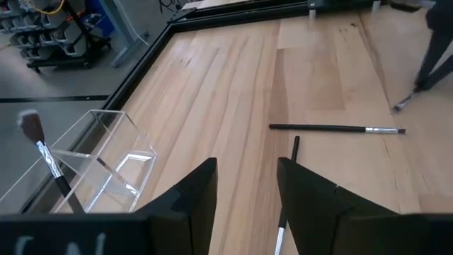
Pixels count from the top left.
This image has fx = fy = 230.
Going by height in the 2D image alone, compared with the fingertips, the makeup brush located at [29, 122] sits higher.
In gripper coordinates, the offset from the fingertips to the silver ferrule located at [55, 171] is 17.5 cm to the left, 5.6 cm down and 9.3 cm forward.
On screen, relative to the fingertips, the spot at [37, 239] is lower.
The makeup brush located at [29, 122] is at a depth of 21.5 cm.
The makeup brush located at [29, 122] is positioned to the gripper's left.
